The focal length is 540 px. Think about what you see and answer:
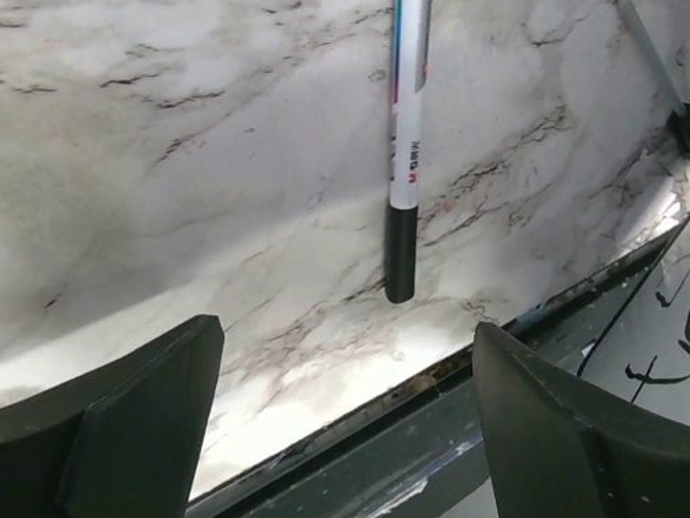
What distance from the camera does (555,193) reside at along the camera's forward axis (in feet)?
0.845

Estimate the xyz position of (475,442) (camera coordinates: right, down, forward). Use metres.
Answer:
(0.084, 0.118, 0.340)

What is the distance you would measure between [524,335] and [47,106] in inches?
10.57

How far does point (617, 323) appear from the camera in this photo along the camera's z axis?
303mm

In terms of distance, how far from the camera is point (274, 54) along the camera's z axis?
5.81 inches

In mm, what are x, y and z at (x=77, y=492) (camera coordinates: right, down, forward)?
(-39, 34, 79)

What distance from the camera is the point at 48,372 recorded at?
155 millimetres

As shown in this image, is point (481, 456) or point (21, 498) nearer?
point (21, 498)

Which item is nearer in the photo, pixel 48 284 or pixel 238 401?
pixel 48 284

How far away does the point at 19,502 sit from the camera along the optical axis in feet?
0.216

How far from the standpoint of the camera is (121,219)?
0.479ft

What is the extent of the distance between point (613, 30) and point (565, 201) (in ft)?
0.263

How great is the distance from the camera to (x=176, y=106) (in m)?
0.140

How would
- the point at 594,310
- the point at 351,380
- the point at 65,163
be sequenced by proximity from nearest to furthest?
the point at 65,163, the point at 351,380, the point at 594,310

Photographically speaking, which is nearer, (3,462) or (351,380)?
(3,462)

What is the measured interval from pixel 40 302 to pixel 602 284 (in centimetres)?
31.2

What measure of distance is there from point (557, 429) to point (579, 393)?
0.013 meters

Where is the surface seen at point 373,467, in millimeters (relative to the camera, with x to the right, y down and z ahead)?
(16, 112, 287)

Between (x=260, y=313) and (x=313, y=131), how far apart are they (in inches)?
2.58

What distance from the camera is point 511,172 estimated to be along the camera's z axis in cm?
23.0

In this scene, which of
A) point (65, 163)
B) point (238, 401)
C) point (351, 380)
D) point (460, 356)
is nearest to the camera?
point (65, 163)

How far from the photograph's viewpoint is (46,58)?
120mm

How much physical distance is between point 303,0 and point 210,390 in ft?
0.350
